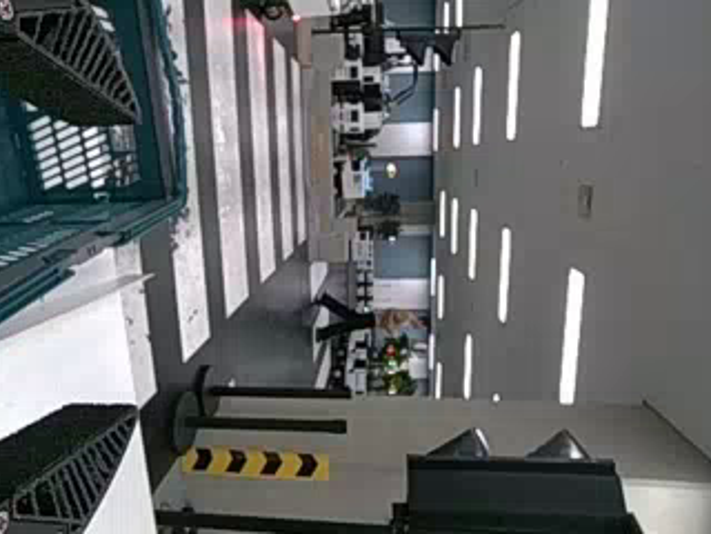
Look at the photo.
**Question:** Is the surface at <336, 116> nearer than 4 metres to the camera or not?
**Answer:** no

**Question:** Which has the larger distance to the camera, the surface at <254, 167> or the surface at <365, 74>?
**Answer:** I think the surface at <365, 74>.

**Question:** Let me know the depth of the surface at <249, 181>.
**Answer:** Looks like 3.81 metres.

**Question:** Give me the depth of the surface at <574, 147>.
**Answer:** 4.20 metres.

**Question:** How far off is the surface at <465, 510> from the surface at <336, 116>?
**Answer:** Somewhere around 7.81 metres.

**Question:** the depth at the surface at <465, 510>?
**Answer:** Approximately 1.69 metres.

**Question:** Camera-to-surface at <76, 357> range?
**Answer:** Roughly 0.52 metres from the viewpoint.

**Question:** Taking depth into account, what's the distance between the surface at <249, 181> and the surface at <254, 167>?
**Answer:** Estimated: 0.20 metres.

